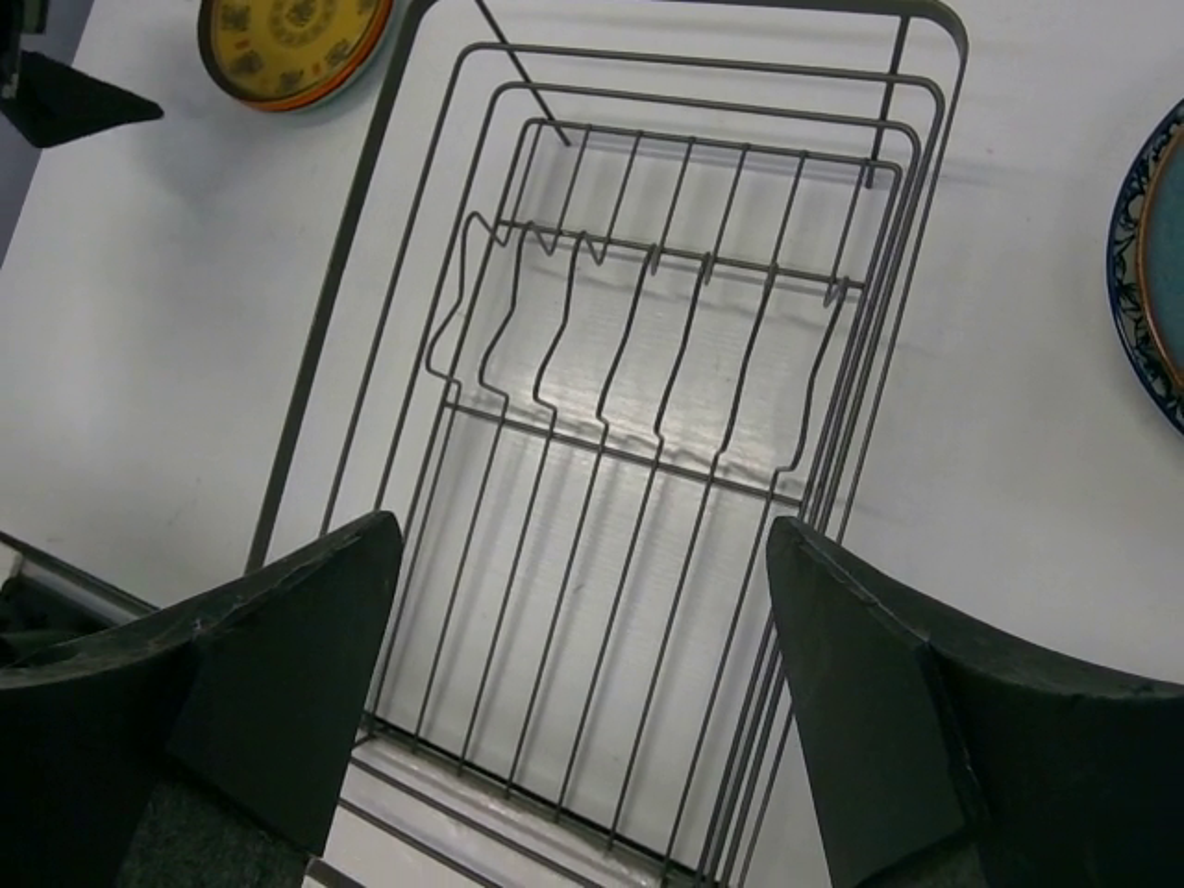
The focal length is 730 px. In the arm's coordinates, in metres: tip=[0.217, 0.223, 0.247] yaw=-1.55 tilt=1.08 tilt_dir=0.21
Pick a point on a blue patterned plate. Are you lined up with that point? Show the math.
Blue patterned plate: at (1153, 370)
Going straight down, the gripper lands at: (761, 555)
Offset right in the picture ≈ 0.160 m
Offset up in the picture ≈ 0.068 m
Picture right, in the arm's axes = (cos(yaw), sin(yaw)) = (cos(-1.55), sin(-1.55)) = (0.021, -1.000)
Picture up, in the arm's axes = (-sin(yaw), cos(yaw)) = (1.000, 0.021)
Move = offset right × picture right + offset up × picture up = 0.160 × (0.021, -1.000) + 0.068 × (1.000, 0.021) = (0.071, -0.159) m
Target = tip + move = (0.217, 0.223) + (0.071, -0.159) = (0.288, 0.064) m
Distance to move = √(0.071² + (-0.159)²) = 0.174 m
Lined up (within 0.02 m)? 0.174 ≥ 0.02, so no
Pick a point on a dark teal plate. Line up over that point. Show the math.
Dark teal plate: at (1133, 319)
Going straight down, the gripper lands at: (761, 555)
Offset right in the picture ≈ 0.156 m
Offset up in the picture ≈ 0.089 m
Picture right, in the arm's axes = (cos(yaw), sin(yaw)) = (cos(-1.55), sin(-1.55)) = (0.021, -1.000)
Picture up, in the arm's axes = (-sin(yaw), cos(yaw)) = (1.000, 0.021)
Move = offset right × picture right + offset up × picture up = 0.156 × (0.021, -1.000) + 0.089 × (1.000, 0.021) = (0.092, -0.154) m
Target = tip + move = (0.217, 0.223) + (0.092, -0.154) = (0.309, 0.069) m
Distance to move = √(0.092² + (-0.154)²) = 0.179 m
Already lined up (within 0.02 m)? 0.179 ≥ 0.02, so no
